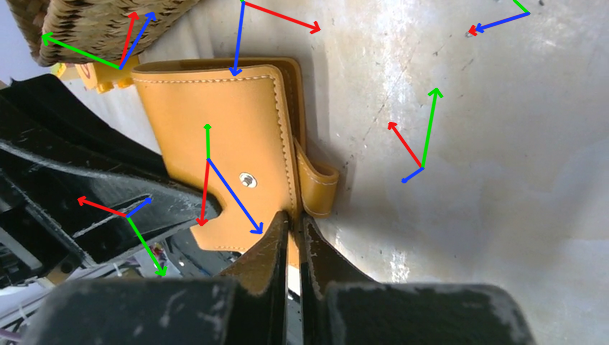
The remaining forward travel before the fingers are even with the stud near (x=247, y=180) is 1.0 centimetres.
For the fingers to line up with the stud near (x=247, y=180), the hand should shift 2.2 centimetres to the left.
